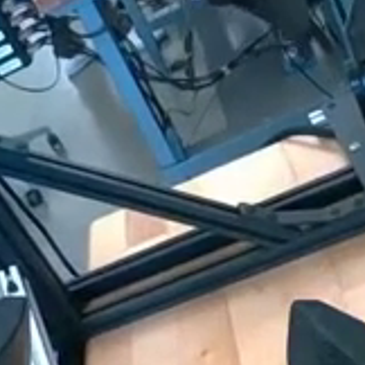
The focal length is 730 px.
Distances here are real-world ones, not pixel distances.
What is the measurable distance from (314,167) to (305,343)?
66.2 centimetres

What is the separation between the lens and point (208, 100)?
7.469 ft

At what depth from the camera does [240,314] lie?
0.635m

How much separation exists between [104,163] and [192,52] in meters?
0.507

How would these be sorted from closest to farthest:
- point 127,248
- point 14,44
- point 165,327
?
point 165,327, point 127,248, point 14,44

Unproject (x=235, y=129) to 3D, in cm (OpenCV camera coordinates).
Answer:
(13.8, -14.4, 205.4)

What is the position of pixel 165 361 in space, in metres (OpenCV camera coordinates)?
(-0.016, 0.153, 0.625)

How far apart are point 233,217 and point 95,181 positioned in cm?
12.3

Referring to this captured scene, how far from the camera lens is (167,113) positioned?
206.9 centimetres

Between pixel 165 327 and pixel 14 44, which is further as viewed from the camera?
pixel 14 44

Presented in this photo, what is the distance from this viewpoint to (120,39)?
1892mm

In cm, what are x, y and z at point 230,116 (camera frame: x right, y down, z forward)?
(13.0, -18.9, 213.8)

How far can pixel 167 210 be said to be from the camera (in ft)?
2.053

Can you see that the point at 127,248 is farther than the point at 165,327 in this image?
Yes

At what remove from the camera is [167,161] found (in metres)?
2.068

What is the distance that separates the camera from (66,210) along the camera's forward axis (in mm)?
2506

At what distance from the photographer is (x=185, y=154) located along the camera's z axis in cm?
209.2

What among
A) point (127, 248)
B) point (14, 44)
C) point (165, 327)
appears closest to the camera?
point (165, 327)

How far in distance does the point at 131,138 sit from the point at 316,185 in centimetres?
207.1

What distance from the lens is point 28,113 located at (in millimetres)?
3381

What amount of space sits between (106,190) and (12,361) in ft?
1.719

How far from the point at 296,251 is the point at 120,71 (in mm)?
1325
